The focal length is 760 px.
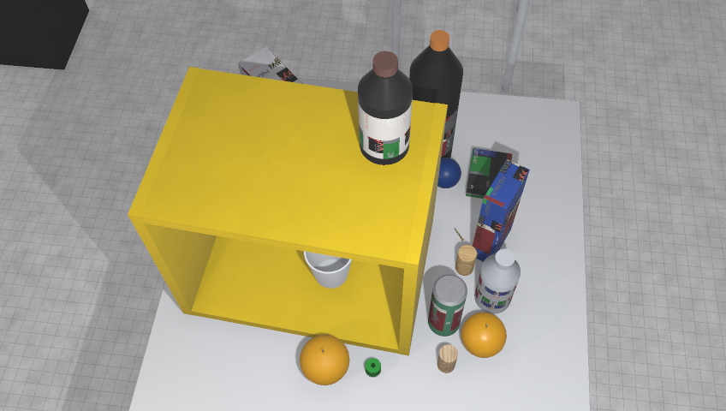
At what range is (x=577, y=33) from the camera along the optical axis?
8.761 feet

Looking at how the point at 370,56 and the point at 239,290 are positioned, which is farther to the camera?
the point at 370,56

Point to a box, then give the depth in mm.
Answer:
(484,170), 1385 mm

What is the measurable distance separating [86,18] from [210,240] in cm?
177.9

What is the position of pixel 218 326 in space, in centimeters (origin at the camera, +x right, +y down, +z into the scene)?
(-24.2, 20.3, 126.9)

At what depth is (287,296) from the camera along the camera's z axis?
1.276 meters

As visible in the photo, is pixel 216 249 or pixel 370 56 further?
pixel 370 56

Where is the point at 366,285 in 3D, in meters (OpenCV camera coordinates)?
(0.007, 0.136, 1.284)

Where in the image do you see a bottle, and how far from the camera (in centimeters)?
(497,282), 118.1 centimeters

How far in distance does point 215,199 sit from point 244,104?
0.161 m

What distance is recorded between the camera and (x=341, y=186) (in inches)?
39.90

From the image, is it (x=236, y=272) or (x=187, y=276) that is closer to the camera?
(x=187, y=276)

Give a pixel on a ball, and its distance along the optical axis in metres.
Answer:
(449, 173), 1.357 metres

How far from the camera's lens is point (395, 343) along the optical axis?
4.035ft

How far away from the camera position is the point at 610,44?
2.643 metres

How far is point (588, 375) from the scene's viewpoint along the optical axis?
121.5 cm

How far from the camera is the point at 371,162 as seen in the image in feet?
3.388

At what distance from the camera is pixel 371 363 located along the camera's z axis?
120.9 centimetres

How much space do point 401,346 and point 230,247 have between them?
351mm

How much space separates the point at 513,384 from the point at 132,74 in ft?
6.200
